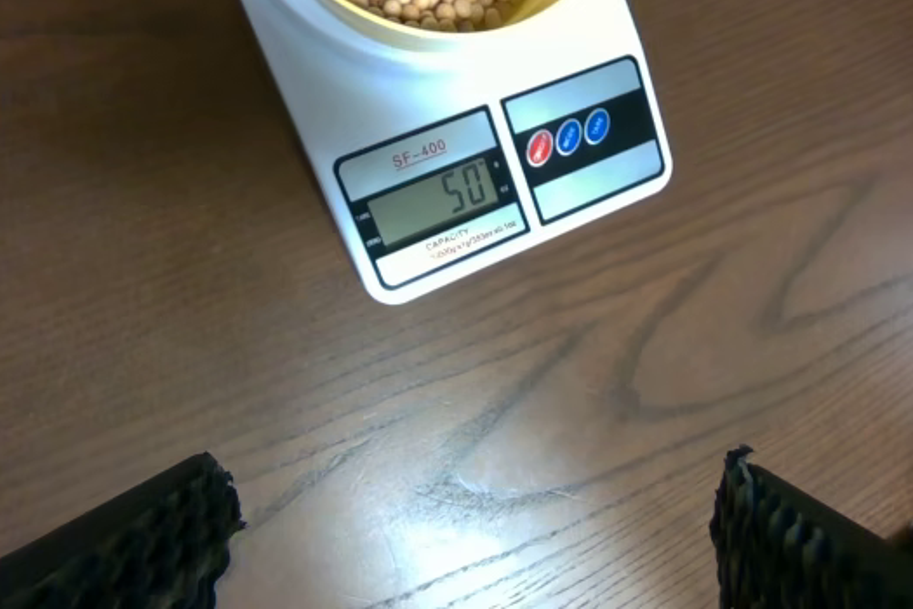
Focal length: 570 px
In the pointing direction, the distance still to close between the jaws and the scale at column 484, row 138 is 165mm.
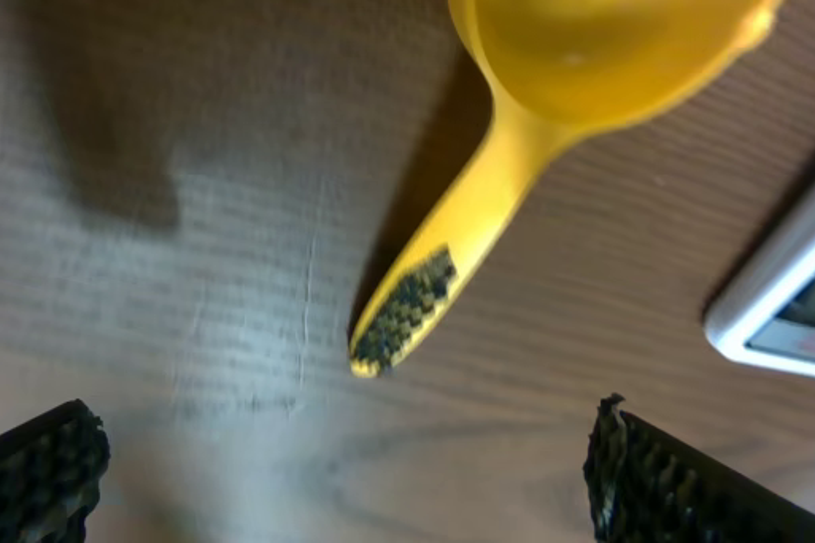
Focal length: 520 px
In the pointing direction, the distance still to close between the jaws and the yellow scoop at column 594, row 43 is 63mm.
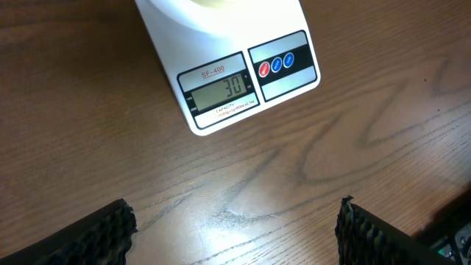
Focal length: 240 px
In the pointing direction, the distance still to close between the jaws and the display at column 228, row 88 is 155mm.
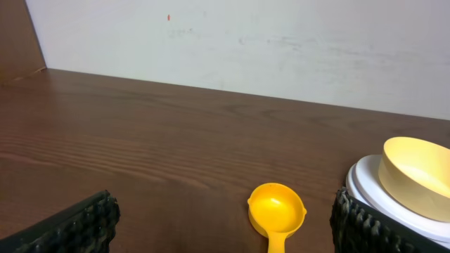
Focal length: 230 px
In the pointing direction, the distance still to close between the jaws and the yellow scoop at column 277, row 211 is 142mm.
